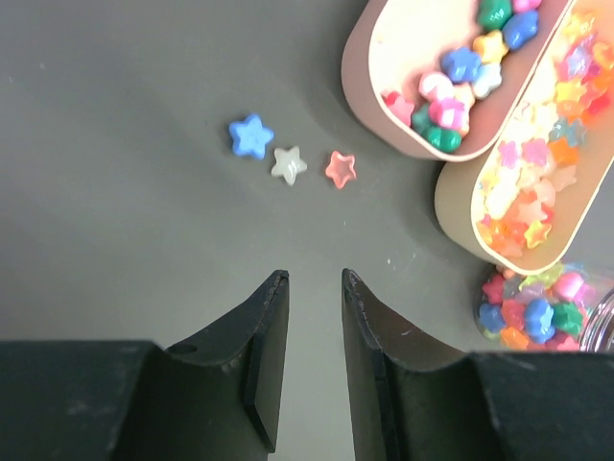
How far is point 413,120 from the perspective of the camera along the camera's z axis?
232mm

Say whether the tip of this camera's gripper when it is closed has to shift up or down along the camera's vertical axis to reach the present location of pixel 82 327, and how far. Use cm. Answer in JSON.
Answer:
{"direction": "down", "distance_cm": 3.3}

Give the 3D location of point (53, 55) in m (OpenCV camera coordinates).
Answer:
(-0.123, -0.083, 0.176)

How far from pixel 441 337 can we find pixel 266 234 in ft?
0.548

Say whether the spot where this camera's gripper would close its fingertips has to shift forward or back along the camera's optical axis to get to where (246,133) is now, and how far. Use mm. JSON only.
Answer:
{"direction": "forward", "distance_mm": 51}

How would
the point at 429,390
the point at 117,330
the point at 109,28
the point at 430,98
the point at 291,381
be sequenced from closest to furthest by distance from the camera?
the point at 429,390, the point at 109,28, the point at 117,330, the point at 430,98, the point at 291,381

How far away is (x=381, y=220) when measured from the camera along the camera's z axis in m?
0.255

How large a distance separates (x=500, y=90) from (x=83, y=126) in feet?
0.793

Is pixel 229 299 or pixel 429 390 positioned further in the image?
pixel 229 299

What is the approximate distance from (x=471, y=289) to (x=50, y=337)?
0.931 ft

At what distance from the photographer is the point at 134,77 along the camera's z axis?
0.189 m

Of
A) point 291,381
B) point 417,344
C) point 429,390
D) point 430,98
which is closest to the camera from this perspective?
point 429,390

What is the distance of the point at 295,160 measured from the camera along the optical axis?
0.224 metres

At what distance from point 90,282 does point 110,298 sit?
0.043 ft

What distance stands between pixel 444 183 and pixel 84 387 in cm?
24.7

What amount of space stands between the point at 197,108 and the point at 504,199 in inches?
8.80

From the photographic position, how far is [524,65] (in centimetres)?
22.9

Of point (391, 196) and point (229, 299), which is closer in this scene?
point (229, 299)

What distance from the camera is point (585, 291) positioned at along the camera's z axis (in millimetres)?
238

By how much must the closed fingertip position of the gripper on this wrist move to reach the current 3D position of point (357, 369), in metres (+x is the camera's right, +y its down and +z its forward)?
(0.010, 0.014, -0.060)

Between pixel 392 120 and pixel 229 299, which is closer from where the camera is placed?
pixel 392 120

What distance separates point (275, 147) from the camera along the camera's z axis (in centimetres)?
22.0

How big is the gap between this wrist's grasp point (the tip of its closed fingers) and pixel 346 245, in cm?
10.3

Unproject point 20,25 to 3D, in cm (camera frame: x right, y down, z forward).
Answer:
(-13.3, -9.4, 17.0)

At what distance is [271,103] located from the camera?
0.706ft

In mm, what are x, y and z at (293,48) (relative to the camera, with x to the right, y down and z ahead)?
(-11, -105, 214)

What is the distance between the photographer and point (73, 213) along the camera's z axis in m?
0.190
